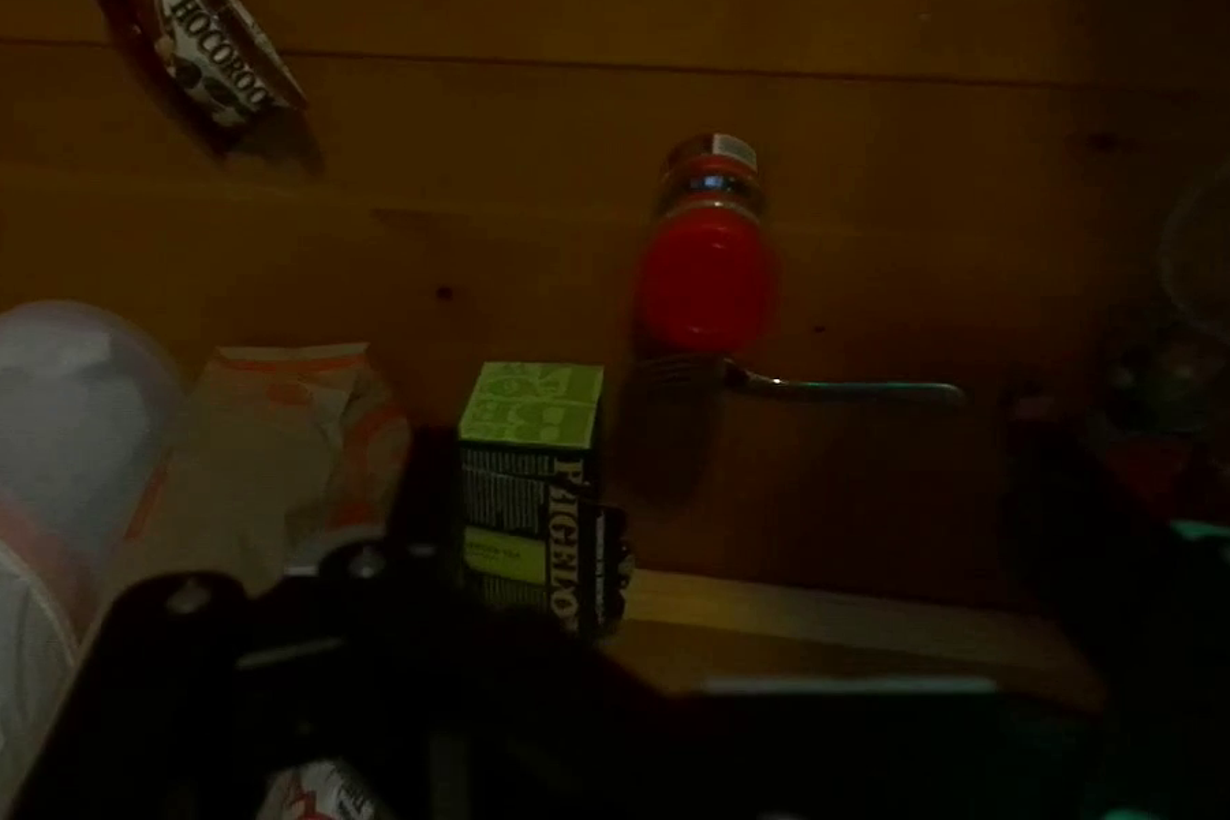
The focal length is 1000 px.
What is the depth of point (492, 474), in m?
0.505
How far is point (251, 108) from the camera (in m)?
0.494
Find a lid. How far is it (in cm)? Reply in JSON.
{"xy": [705, 292], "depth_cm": 37.7}
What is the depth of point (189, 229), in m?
0.568
